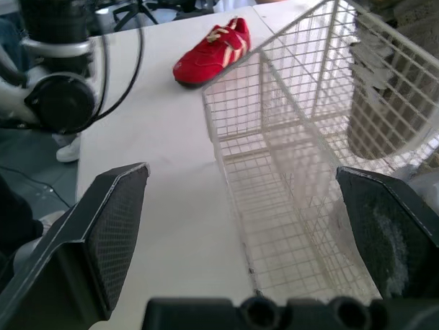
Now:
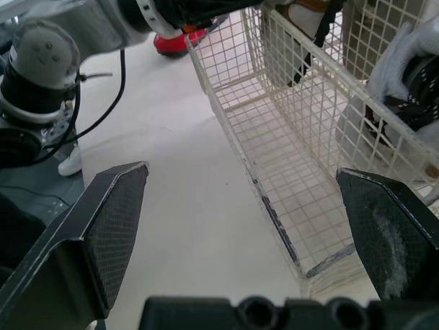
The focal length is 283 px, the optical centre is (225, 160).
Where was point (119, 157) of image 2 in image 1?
hidden
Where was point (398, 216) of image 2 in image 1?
on the gripper
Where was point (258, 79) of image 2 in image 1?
[263, 134]
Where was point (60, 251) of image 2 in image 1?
on the gripper
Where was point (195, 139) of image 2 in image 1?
[192, 177]
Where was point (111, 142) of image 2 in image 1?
[111, 161]
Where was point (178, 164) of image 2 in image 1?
[170, 199]
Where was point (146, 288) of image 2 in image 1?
[114, 321]
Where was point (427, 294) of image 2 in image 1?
on the gripper
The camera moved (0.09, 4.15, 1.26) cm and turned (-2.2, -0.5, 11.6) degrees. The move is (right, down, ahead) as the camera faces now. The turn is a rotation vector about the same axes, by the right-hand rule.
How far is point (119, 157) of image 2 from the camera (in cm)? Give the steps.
Match in image 1: hidden, so can't triangulate
Estimated depth ≈ 35.6 cm
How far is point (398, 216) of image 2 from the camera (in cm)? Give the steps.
Match in image 1: it moves with the camera, so can't triangulate
Estimated depth ≈ 6.8 cm
